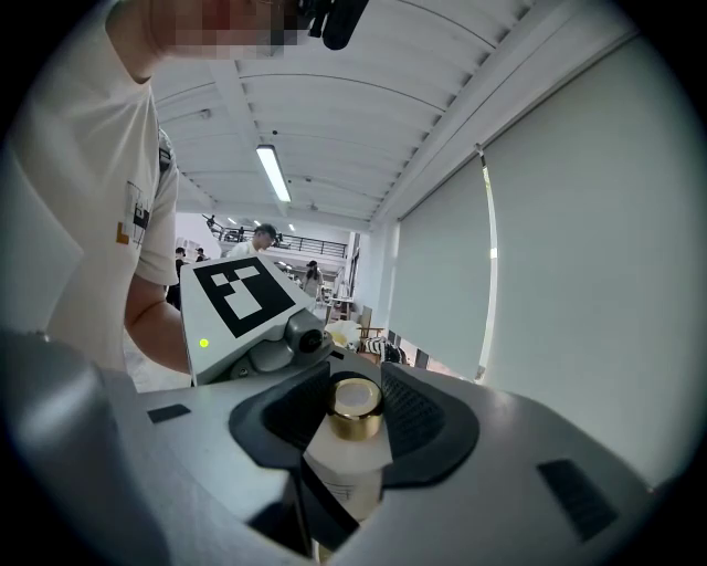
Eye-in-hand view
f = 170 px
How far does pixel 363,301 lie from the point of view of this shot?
~346.4 cm

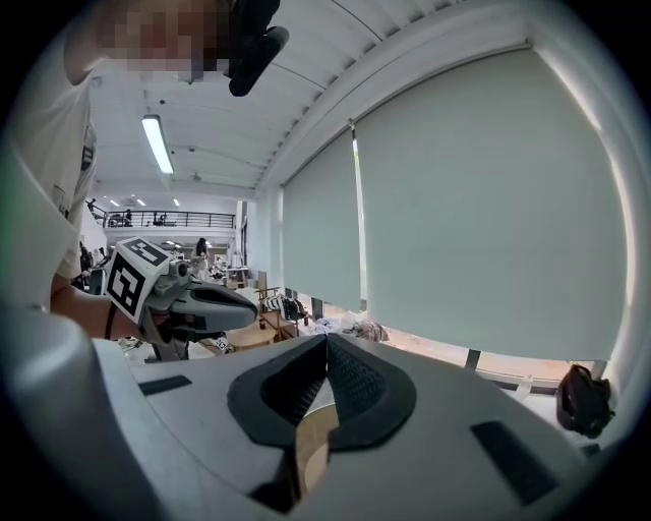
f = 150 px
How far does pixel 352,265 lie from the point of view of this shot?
~134.7 cm

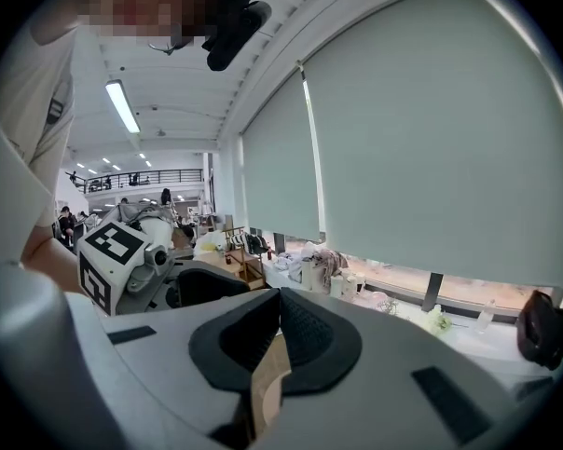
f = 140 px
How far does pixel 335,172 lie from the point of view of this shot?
~98.2 cm

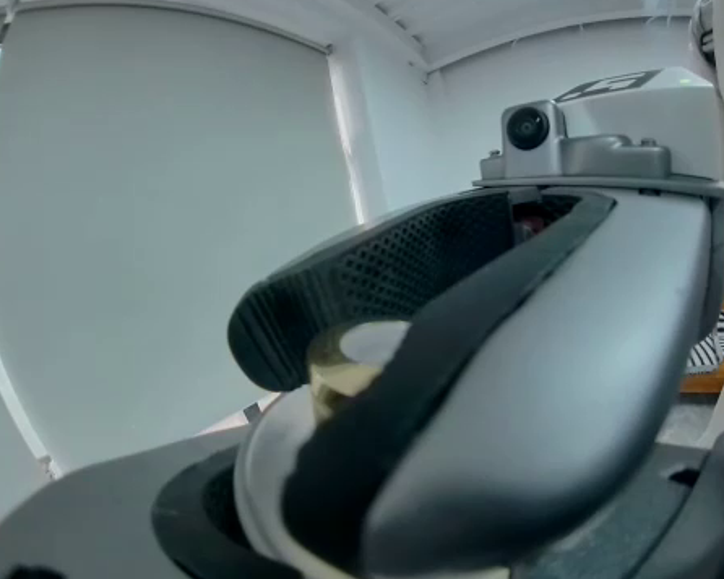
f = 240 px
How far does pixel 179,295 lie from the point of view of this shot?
~80.2 cm

